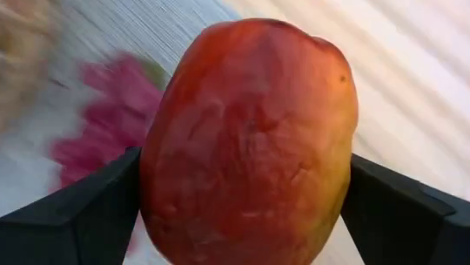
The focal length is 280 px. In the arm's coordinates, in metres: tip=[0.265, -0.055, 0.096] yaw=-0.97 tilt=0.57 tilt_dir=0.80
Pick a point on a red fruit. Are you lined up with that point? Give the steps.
Red fruit: pixel (251, 139)
Where the gripper would land: (240, 158)
Offset right in the picture: about 0.004 m
Offset up in the picture: about 0.003 m
Picture right, in the arm's axes = (cos(yaw), sin(yaw)) = (cos(-0.97), sin(-0.97)) = (0.565, -0.825)
Picture up, in the arm's axes = (-sin(yaw), cos(yaw)) = (0.825, 0.565)
Move = offset right * picture right + offset up * picture up = 0.004 * (0.565, -0.825) + 0.003 * (0.825, 0.565) = (0.005, -0.002) m
Goal = tip + move = (0.265, -0.055) + (0.005, -0.002) = (0.270, -0.057) m
Distance to move = sqrt(0.005^2 + (-0.002)^2) = 0.005 m
Lined up (within 0.02 m)? 0.005 < 0.02, so yes
